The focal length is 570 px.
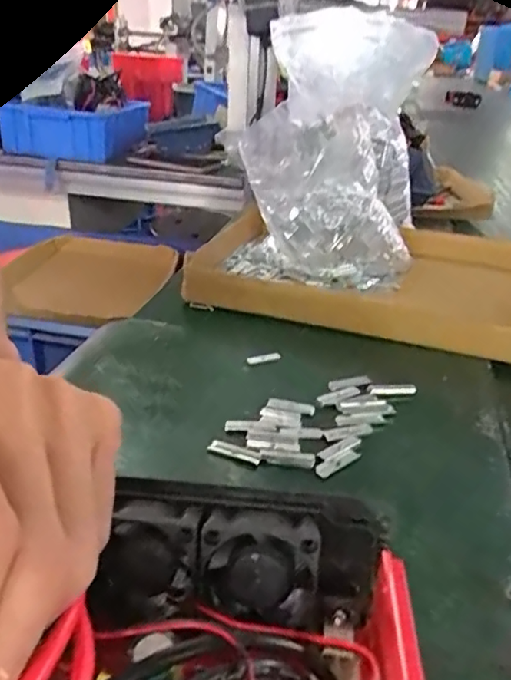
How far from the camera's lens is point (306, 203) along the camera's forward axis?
50.0cm

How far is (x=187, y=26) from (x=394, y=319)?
6.331 ft

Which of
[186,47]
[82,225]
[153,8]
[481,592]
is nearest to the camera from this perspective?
[481,592]

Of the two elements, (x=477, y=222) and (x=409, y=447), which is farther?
(x=477, y=222)

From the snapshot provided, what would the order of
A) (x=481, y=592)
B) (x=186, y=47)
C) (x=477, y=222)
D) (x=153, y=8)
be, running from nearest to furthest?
1. (x=481, y=592)
2. (x=477, y=222)
3. (x=186, y=47)
4. (x=153, y=8)

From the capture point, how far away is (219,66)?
2.006 m

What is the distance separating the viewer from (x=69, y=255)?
1015 millimetres

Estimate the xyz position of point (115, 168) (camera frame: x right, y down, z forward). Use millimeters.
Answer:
(-237, -291, 963)

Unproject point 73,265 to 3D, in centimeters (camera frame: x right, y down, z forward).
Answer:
(-32.8, -13.3, 102.1)

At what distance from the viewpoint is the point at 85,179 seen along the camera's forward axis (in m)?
0.972

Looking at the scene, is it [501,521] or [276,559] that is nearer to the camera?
[276,559]

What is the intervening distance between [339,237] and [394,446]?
0.736 feet

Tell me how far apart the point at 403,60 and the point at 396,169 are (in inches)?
3.99

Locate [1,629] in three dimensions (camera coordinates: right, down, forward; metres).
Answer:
(-0.055, 0.062, 0.122)

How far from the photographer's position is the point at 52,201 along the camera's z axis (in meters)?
1.036

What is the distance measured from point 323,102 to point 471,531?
40.7cm

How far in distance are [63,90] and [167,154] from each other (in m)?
0.197

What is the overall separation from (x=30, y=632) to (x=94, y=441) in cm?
5.6

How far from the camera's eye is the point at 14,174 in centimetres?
94.5

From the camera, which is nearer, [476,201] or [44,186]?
[476,201]

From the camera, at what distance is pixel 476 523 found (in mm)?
285

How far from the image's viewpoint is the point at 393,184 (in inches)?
23.46

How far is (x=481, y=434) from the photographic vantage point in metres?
0.347
